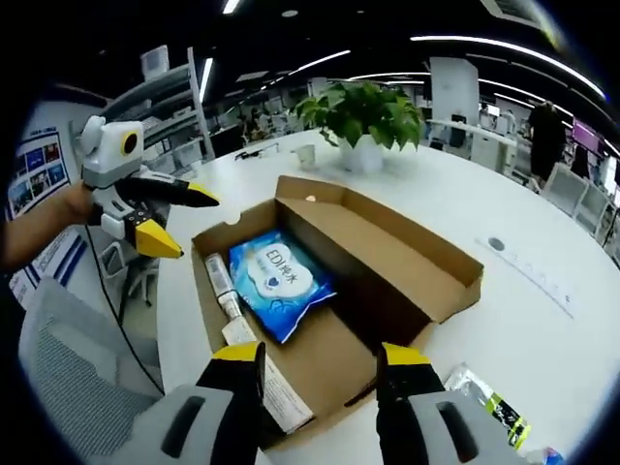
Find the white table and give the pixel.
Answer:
(542, 311)

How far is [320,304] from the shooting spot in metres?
0.256

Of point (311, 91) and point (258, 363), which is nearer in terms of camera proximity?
point (258, 363)

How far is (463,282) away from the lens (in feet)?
0.750

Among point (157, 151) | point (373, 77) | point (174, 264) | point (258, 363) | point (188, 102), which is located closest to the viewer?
point (258, 363)

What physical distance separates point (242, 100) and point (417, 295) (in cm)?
662.1

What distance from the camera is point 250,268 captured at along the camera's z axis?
286 millimetres

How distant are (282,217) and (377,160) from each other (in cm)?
41.9

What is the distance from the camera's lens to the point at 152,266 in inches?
57.47

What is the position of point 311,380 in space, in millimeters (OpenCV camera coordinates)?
(-8, 138, 182)

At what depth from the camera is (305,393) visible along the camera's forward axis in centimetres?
17.1

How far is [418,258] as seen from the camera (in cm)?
26.7

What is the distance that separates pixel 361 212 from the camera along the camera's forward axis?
0.368 metres

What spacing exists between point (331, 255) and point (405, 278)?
0.086 metres

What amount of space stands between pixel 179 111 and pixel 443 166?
345.5cm

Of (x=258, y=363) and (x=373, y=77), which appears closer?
(x=258, y=363)

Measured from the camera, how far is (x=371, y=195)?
0.478 m

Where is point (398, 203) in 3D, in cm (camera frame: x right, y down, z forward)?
(18.0, -10.1, 43.6)
